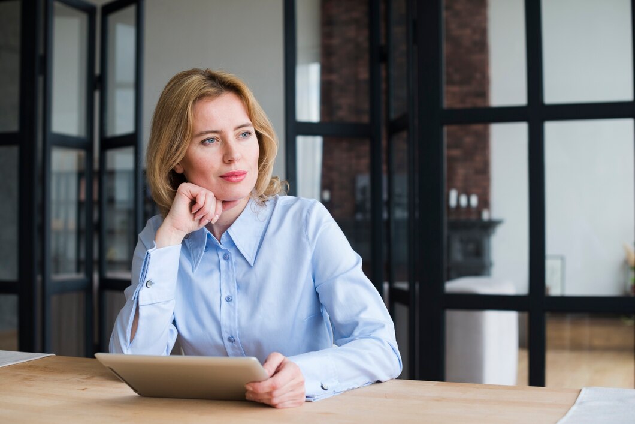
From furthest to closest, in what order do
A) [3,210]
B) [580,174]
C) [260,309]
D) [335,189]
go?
[3,210] → [335,189] → [580,174] → [260,309]

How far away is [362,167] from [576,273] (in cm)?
111

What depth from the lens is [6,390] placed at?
1.24 metres

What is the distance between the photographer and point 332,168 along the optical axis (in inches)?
124

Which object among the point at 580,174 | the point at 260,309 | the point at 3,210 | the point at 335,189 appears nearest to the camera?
the point at 260,309

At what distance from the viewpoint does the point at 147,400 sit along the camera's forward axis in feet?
3.66

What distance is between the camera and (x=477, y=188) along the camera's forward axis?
2660 mm

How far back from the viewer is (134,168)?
12.1ft

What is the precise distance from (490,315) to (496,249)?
10.8 inches

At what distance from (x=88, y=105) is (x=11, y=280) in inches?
43.7

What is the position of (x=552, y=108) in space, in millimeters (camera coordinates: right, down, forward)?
(918, -405, 2539)

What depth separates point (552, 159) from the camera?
2.53 m

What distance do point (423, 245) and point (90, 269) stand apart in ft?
7.22

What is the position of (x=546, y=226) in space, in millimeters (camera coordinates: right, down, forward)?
(897, 59, 2545)

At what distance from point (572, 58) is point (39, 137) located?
2835 millimetres

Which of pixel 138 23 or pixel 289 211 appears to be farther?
pixel 138 23

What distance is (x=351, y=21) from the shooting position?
10.3 feet

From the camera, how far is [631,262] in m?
2.47

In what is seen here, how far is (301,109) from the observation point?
308cm

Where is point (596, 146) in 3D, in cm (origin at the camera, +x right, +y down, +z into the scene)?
(107, -25, 249)

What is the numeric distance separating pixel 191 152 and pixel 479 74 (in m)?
1.47

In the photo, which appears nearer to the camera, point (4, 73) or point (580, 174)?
point (580, 174)

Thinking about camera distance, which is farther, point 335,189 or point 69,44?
point 69,44
